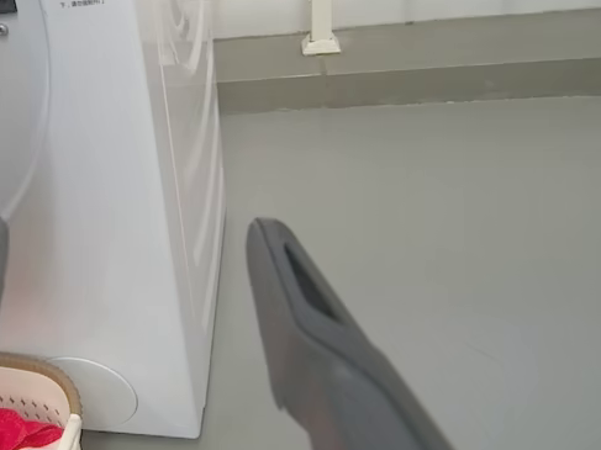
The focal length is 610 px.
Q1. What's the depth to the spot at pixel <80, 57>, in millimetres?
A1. 377

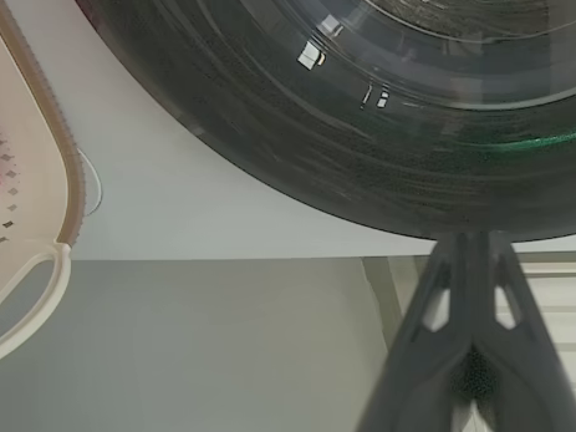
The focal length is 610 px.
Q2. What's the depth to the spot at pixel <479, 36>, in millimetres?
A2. 410

